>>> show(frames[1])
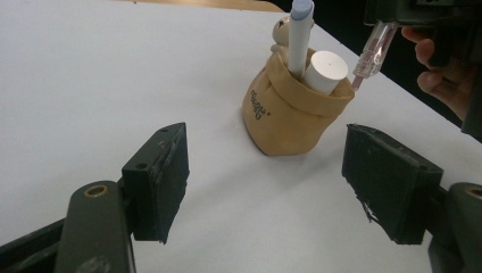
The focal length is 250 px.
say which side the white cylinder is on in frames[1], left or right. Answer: Right.
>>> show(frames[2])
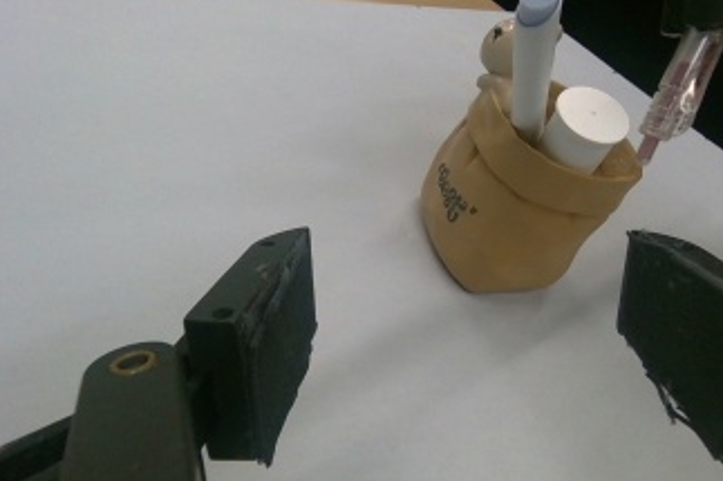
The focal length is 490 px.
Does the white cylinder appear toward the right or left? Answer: Right.
